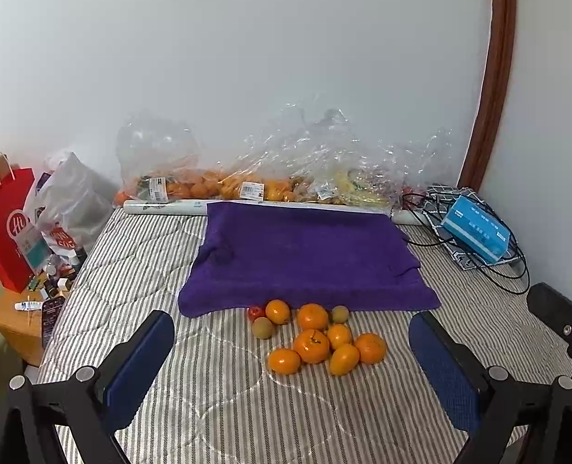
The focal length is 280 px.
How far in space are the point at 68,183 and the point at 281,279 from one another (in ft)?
1.669

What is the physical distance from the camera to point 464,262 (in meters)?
0.488

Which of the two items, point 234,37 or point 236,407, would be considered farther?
point 234,37

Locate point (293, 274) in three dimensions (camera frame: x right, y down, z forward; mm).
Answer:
(12, 68, 448)

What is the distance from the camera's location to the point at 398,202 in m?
0.568

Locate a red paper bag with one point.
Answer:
(2, 226)

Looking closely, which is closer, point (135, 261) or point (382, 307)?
point (382, 307)

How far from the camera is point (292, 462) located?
8.67 inches

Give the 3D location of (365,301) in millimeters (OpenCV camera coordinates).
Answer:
(117, 103, 394)

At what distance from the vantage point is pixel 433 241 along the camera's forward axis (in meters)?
0.566

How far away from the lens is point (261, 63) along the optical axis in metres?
0.538

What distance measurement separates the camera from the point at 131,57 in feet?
1.570

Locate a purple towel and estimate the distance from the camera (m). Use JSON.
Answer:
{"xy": [306, 263], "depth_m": 0.471}

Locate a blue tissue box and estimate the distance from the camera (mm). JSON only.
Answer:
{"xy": [477, 235], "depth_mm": 497}

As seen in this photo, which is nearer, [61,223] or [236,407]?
[236,407]

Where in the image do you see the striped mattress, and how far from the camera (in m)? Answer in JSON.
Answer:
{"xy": [251, 419], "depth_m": 0.260}

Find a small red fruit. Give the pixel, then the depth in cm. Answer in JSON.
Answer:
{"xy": [256, 312], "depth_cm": 36.8}

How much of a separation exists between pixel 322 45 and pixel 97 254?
24.86 inches

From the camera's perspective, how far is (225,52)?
51.3cm

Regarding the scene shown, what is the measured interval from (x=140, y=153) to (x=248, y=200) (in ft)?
0.789

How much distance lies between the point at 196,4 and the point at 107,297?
0.598 metres

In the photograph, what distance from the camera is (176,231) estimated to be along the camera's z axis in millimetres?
521
